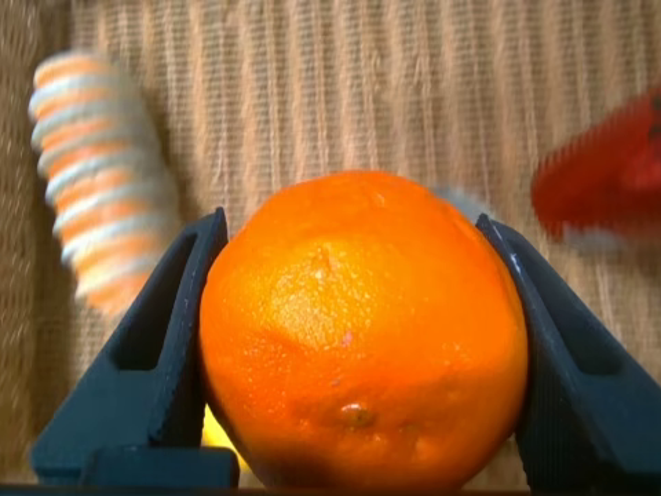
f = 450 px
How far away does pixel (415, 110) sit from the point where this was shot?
It's roughly 255 millimetres from the lens.
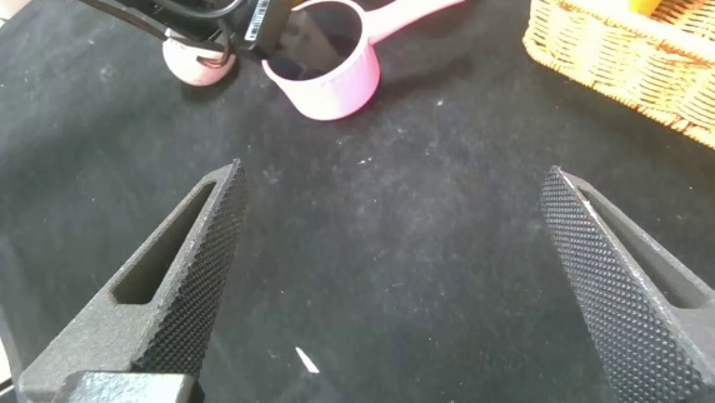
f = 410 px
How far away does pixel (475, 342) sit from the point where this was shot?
It's roughly 245 millimetres from the lens.
